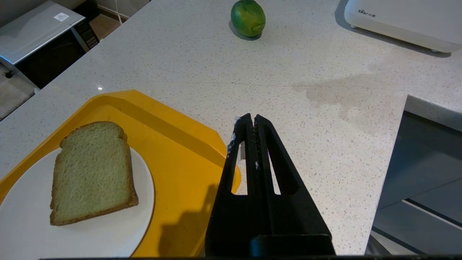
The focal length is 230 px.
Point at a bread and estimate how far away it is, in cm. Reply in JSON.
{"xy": [92, 171], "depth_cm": 32.8}
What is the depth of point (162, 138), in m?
0.383
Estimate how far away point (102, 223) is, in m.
0.312
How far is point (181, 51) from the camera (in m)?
0.487
